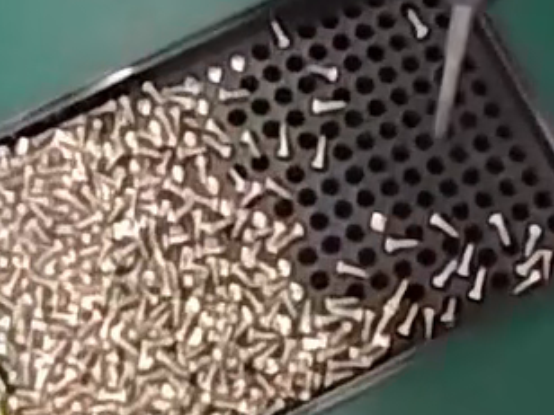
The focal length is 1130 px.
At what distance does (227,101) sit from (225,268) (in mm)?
40

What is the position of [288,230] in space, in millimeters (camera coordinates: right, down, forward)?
(3, 5, 254)

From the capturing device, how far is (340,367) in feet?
0.810

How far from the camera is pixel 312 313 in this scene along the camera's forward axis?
25.0 cm

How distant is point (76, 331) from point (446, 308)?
82 mm

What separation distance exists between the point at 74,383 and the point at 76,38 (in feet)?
0.586

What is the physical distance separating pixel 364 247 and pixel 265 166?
1.15 inches

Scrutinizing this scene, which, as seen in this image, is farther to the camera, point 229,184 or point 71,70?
point 71,70

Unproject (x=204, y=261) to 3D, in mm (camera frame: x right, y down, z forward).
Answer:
(-16, 12, 252)

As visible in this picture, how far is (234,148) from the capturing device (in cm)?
25.8

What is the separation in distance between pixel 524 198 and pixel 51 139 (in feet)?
0.358

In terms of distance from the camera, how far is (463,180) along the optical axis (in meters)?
0.260

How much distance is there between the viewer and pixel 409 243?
0.255 meters

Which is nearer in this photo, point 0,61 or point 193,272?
point 193,272

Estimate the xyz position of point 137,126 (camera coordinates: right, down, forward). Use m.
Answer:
(-0.032, -0.019, 0.260)

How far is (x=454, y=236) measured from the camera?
25.5cm

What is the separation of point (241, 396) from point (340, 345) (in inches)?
0.96

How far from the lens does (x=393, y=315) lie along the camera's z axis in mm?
250

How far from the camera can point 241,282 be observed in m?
0.251

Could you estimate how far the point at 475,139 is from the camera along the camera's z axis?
0.262 m

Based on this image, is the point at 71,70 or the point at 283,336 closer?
the point at 283,336
